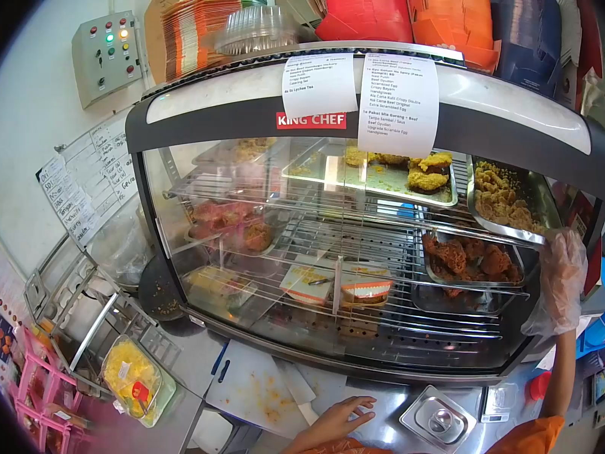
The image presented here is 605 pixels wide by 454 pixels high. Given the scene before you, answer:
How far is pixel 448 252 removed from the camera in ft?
1.237

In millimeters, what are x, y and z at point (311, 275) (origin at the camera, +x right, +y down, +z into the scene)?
(20, 110, 517)

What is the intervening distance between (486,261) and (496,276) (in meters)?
0.040

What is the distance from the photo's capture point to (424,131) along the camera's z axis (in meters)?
0.190

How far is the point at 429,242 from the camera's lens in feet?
1.305

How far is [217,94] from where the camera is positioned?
26.1cm

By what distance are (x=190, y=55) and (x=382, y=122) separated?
293 mm

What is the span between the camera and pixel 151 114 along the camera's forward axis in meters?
0.315

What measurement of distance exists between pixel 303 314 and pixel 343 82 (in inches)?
20.41

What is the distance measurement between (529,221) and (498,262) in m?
0.139

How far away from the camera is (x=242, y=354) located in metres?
0.568

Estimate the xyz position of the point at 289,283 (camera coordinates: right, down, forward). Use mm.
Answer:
(-29, 125, 501)

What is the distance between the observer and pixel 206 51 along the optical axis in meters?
0.248

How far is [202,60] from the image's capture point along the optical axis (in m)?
0.254

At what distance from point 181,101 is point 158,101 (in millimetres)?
78

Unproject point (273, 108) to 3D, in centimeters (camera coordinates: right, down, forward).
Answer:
(-3.6, -13.7, 24.2)

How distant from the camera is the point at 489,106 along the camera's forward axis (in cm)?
15.4
